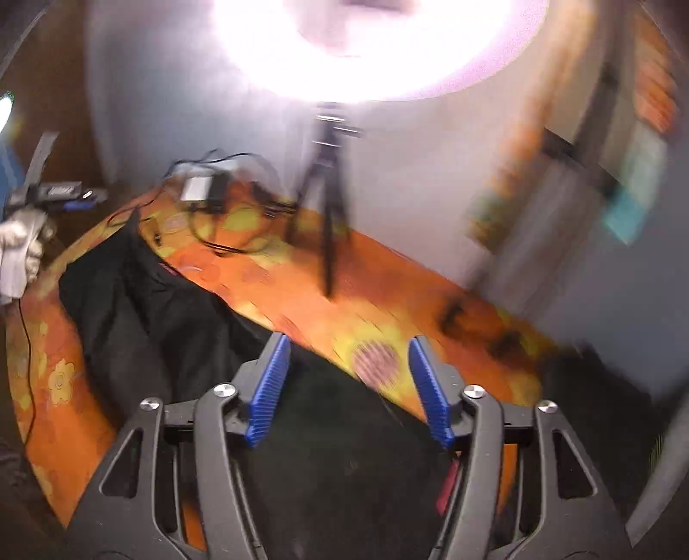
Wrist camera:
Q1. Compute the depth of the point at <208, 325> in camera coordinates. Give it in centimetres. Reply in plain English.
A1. 27 cm, roughly.

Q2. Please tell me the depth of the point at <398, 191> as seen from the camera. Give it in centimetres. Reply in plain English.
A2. 34 cm, roughly.

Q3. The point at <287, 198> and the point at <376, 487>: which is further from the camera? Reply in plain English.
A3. The point at <287, 198>, I'd say.

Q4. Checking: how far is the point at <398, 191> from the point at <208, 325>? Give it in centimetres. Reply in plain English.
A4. ~29 cm

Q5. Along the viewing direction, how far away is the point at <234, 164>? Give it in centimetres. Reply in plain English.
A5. It's roughly 43 cm from the lens.

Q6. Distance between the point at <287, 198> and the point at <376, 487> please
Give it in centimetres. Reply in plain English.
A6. roughly 44 cm

